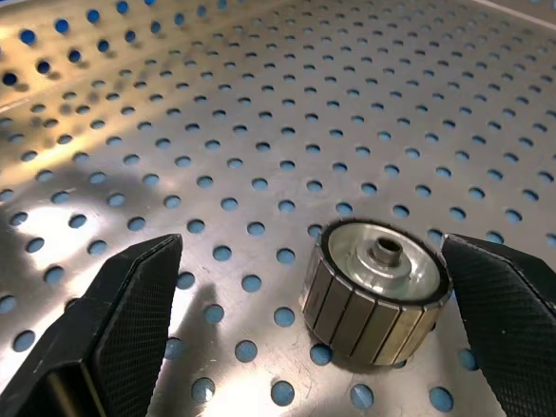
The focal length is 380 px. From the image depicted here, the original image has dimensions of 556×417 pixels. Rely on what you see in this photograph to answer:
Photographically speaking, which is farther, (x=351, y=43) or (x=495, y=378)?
(x=351, y=43)

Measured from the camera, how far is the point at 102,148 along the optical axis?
16.0 centimetres

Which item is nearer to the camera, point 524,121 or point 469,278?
point 469,278

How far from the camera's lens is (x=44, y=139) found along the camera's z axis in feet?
0.529

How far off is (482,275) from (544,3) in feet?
0.851

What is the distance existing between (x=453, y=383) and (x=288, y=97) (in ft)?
0.465

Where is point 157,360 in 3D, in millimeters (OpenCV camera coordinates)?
(-26, 33, 81)

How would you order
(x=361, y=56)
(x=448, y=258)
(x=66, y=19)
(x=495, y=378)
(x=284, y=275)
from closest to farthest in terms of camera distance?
1. (x=495, y=378)
2. (x=448, y=258)
3. (x=284, y=275)
4. (x=66, y=19)
5. (x=361, y=56)

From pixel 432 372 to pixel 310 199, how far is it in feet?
0.238

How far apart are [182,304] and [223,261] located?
0.020 m

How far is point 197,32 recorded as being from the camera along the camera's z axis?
0.217 meters

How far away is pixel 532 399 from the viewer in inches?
2.65

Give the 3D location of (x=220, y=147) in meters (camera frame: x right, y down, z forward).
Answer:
(-0.026, -0.027, 0.164)

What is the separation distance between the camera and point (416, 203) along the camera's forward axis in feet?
0.493

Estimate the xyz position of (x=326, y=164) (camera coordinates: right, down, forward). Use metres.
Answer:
(0.021, -0.019, 0.161)

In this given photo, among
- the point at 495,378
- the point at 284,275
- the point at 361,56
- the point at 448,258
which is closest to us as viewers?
the point at 495,378

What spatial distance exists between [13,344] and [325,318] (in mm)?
91

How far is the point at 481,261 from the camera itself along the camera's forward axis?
0.085 m

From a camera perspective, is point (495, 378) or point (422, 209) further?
point (422, 209)

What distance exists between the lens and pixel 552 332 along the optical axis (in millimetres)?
64

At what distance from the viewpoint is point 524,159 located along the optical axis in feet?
0.559

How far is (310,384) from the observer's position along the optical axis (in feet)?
0.345

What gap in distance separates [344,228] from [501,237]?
73mm
